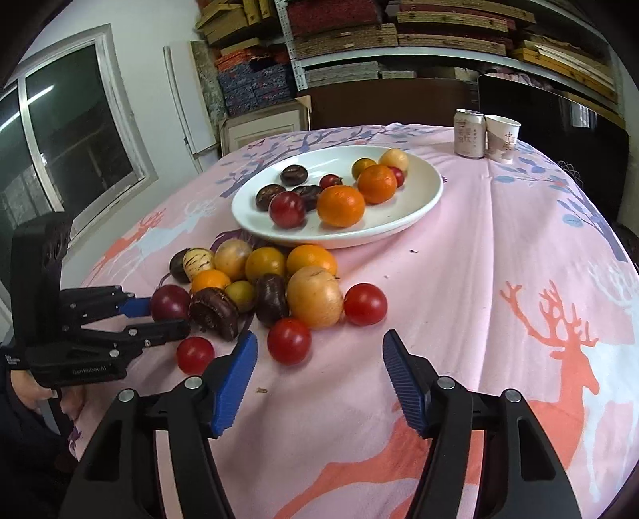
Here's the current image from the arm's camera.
Input: gripper aperture needed for the tomato at (364,302)?
Output: 2.9cm
Input: What's farther from the viewpoint: the drink can at (469,121) or the white plate at (420,191)?
Options: the drink can | the white plate
Output: the drink can
Input: What's the distance from my viewpoint to the tomato at (364,302)?
Options: 10.0cm | 6.3cm | 15.7cm
Output: 15.7cm
